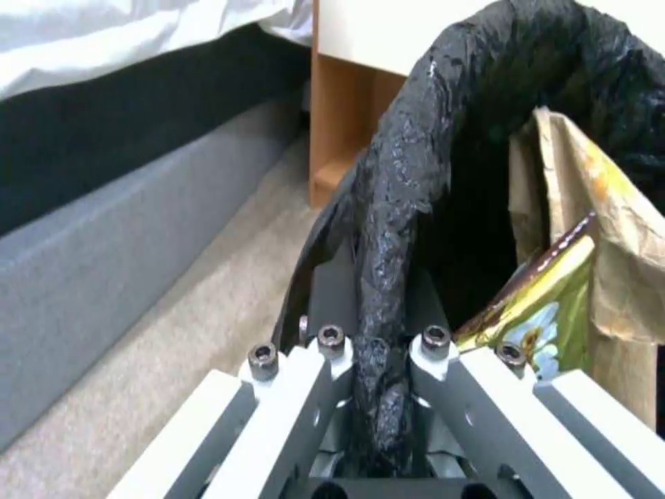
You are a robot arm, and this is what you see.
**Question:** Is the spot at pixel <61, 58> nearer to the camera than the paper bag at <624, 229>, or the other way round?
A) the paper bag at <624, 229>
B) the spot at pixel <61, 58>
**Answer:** A

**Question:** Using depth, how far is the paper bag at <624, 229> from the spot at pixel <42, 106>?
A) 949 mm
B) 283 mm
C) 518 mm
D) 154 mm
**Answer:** C

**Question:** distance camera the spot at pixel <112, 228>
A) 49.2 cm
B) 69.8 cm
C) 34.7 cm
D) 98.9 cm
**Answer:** A

